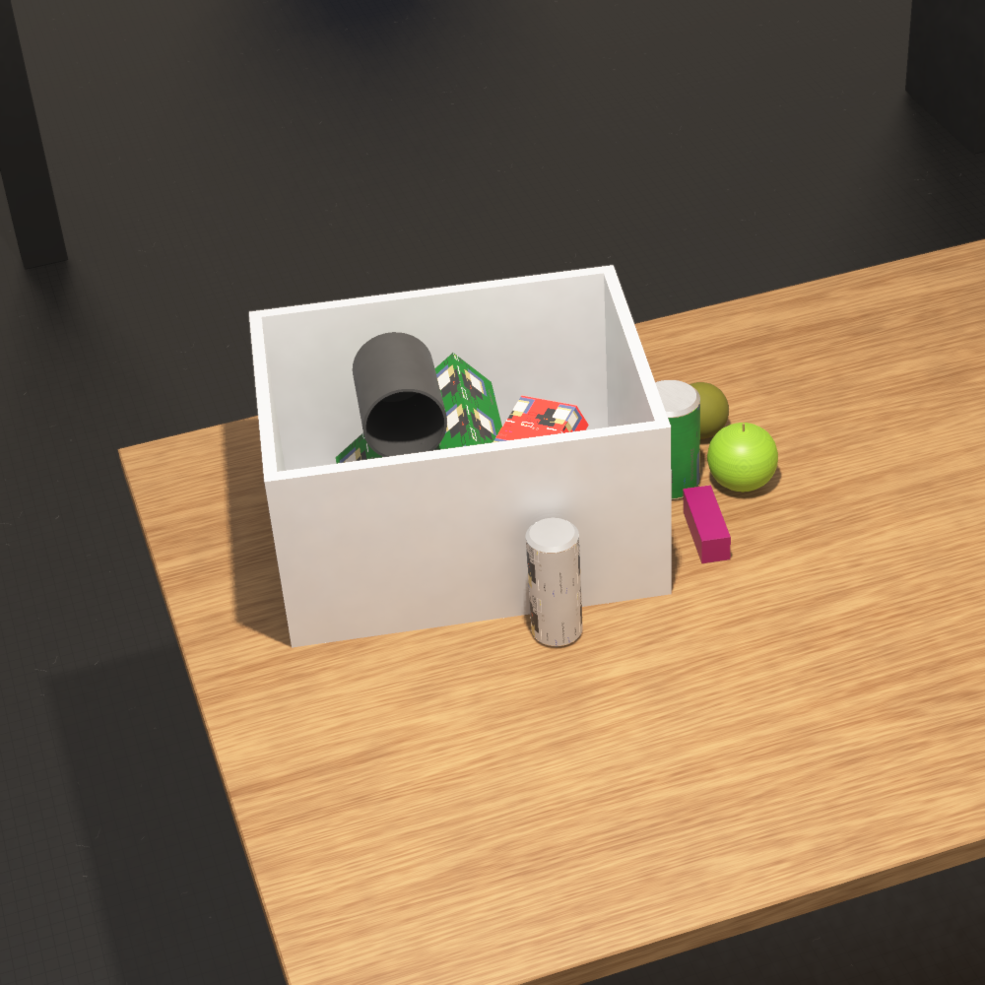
Report the depth value at the spot at pixel <590, 361>.
A: 4.7 feet
B: 7.5 feet
B: 7.5 feet

How far is the block seen at <706, 524> from where the picture was taken?
A: 11.3 feet
B: 7.1 feet
C: 17.8 feet
D: 28.2 feet
B: 7.1 feet

Quick one: depth of the mug seen at <399, 412>?
A: 27.3 feet
B: 17.3 feet
C: 11.0 feet
D: 7.0 feet
D: 7.0 feet

Where along the depth axis is the can seen at <555, 581>, counting from the camera?
A: 6.6 feet
B: 11.6 feet
A: 6.6 feet

is the spot at pixel <340, 439> further away than 4 feet from cam
A: Yes
B: No
A: Yes

Estimate the distance that separates the spot at pixel <632, 686> and the block seen at <706, 524>.
A: 0.1 feet
B: 0.2 feet
C: 0.4 feet
D: 0.7 feet
D: 0.7 feet

